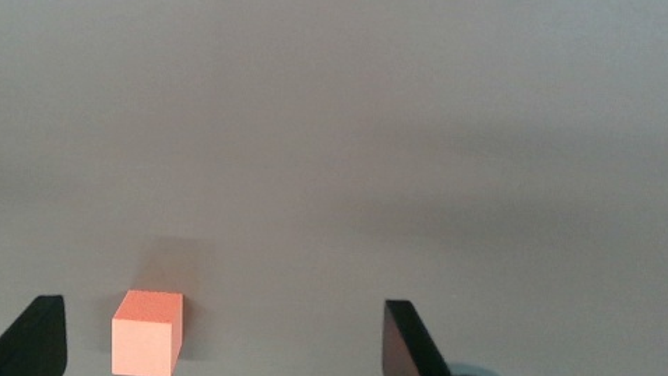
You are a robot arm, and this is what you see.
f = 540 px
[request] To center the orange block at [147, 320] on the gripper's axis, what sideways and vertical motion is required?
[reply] Left: 103 millimeters; down: 190 millimeters
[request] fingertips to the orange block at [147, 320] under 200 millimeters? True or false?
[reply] False
